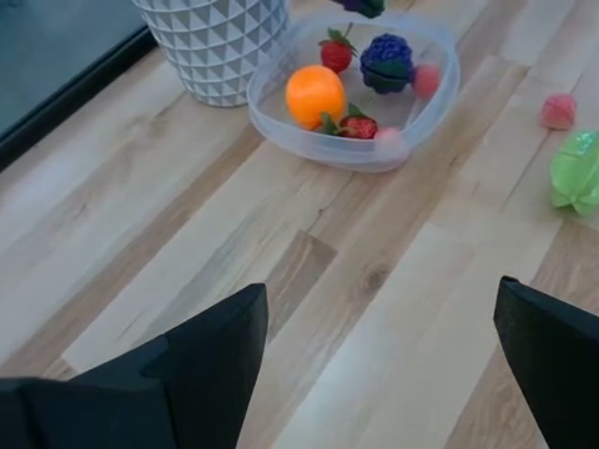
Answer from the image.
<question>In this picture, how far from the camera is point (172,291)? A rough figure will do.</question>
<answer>0.33 m</answer>
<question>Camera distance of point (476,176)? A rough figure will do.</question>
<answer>0.32 m</answer>
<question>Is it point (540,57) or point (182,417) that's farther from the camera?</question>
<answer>Point (540,57)</answer>
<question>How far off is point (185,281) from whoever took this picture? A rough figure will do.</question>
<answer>0.33 m</answer>
